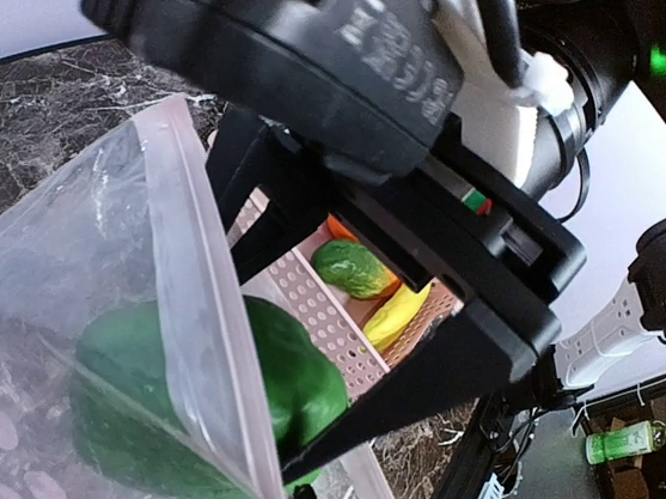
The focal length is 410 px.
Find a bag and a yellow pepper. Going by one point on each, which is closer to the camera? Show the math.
Bag: at (11, 425), depth ≈ 23.7 cm
Yellow pepper: at (385, 327), depth ≈ 40.7 cm
Comparison: 23.7 < 40.7
Closer: bag
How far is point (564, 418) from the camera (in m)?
0.645
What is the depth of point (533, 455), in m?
0.548
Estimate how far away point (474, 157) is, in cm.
9.1
